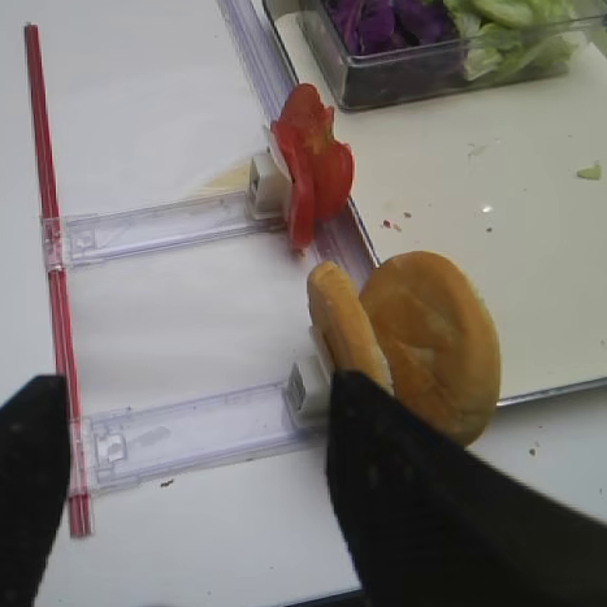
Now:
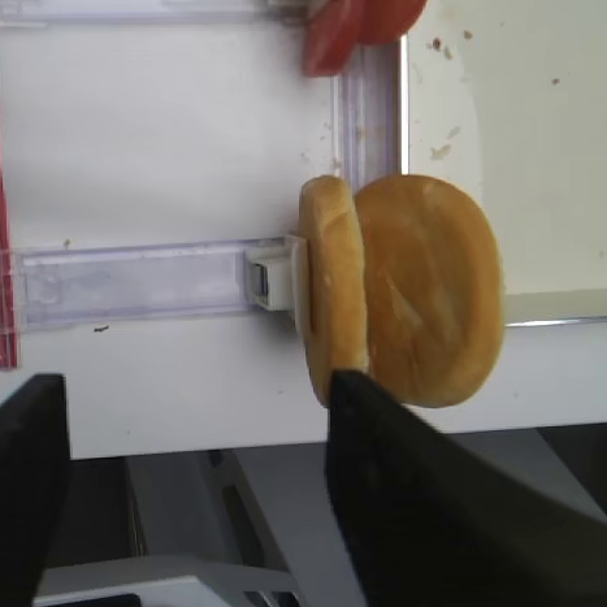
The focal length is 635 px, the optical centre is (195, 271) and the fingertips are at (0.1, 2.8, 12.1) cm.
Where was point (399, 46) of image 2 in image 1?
[348, 206]
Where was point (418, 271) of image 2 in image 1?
[413, 315]
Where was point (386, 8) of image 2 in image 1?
[329, 183]
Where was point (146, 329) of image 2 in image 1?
[208, 477]
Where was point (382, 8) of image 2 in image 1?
[326, 183]
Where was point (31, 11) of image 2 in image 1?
[92, 253]
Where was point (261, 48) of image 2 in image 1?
[259, 249]
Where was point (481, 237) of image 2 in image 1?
[442, 262]
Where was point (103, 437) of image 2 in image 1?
[185, 600]
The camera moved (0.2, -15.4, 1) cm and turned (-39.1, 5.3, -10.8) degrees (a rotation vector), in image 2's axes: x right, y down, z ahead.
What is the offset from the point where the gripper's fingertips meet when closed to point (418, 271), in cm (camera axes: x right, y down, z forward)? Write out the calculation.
In image 1: (413, 315)
Lens distortion: small
With the camera's turn undone = (413, 315) rotated by (39.1, -5.3, 10.8) degrees = (414, -120)
Disparity in y = -120 - 271 = -391 px
Pixels from centre = -120 - 271 = -391 px
Depth = (focal length × move down - pixels from centre × move ahead) / disparity = (635 × (-15.4) - (-391) × 1) / (-391) = (-9779 - (-391)) / (-391) = -9388 / (-391) = 24.0 cm
Right of the camera = (x - centre x) × depth / focal length = (418 - 195) × 24.0 / 635 = 8.4 cm
Down from the camera = (y - centre y) × depth / focal length = (271 - 271) × 24.0 / 635 = 0.0 cm
Offset = (right, down, depth) - fingertips = (8.4, 0.0, 24.0) - (0.1, 2.8, 12.1) = (8.3, -2.8, 11.9) cm
Between the fingers? no
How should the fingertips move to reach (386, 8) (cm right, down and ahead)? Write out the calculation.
In image 1: (329, 183)
Lens distortion: small
With the camera's turn undone = (329, 183) rotated by (39.1, -5.3, 10.8) degrees = (382, -356)
Disparity in y = -356 - 8 = -364 px
Pixels from centre = -356 - 271 = -627 px
Depth = (focal length × move down - pixels from centre × move ahead) / disparity = (635 × (-15.4) - (-627) × 1) / (-364) = (-9779 - (-627)) / (-364) = -9152 / (-364) = 25.1 cm
Right of the camera = (x - centre x) × depth / focal length = (386 - 195) × 25.1 / 635 = 7.5 cm
Down from the camera = (y - centre y) × depth / focal length = (8 - 271) × 25.1 / 635 = -10.4 cm
Offset = (right, down, depth) - fingertips = (7.5, -10.4, 25.1) - (0.1, 2.8, 12.1) = (7.4, -13.2, 13.0) cm
Between the fingers? no
